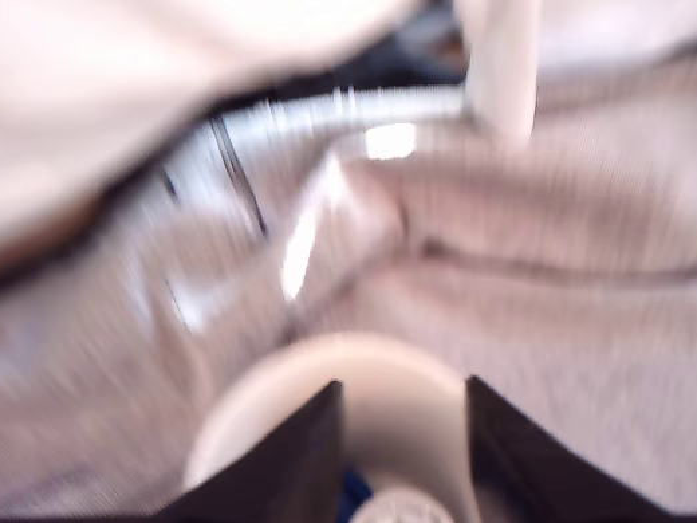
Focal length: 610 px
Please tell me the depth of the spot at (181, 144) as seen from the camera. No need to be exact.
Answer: About 28 cm.
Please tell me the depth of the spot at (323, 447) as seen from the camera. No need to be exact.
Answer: About 11 cm.
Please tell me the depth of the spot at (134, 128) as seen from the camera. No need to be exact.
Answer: About 22 cm.
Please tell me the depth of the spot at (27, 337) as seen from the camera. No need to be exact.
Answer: About 26 cm.
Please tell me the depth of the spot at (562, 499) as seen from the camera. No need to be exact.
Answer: About 8 cm.
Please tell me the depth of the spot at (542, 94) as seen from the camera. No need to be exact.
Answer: About 29 cm.
